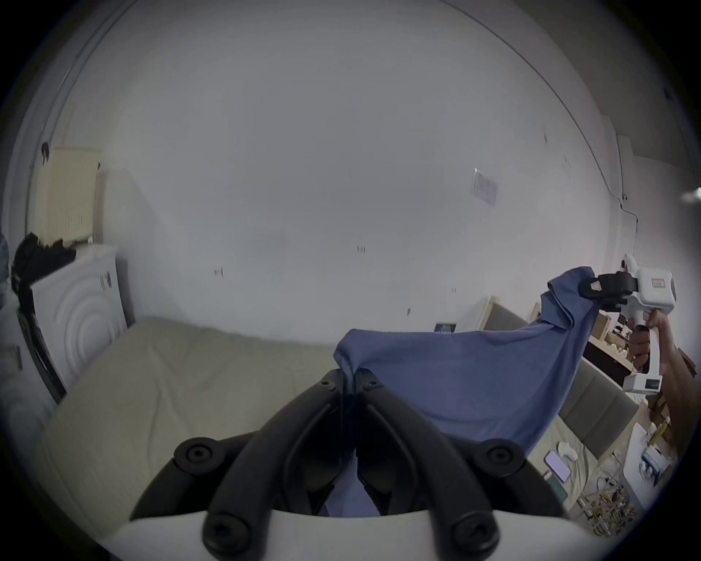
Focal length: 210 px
Query: what is distance of the surface at (529, 258) to the camera
A. 2515mm
B. 5080mm
C. 1245mm
Result: C
Query: From the camera's point of view, is the surface at (169, 254) or the surface at (450, 263) farther away?
A. the surface at (450, 263)
B. the surface at (169, 254)
Result: A
Query: What distance separates the surface at (515, 190) from the camera?
A. 10018mm
B. 2204mm
C. 1034mm
D. 4699mm
Result: C
Query: In this picture, how far from the camera is the surface at (292, 199)?
A. 4846mm
B. 1474mm
C. 813mm
D. 2673mm
Result: C
Query: The surface at (291, 338) is how far from the camera?
A. 1008mm
B. 1498mm
Result: A
Query: What's the length of the vector from the surface at (177, 322) to the surface at (169, 254)?
A. 714mm
B. 337mm
C. 1511mm
D. 3200mm
Result: B
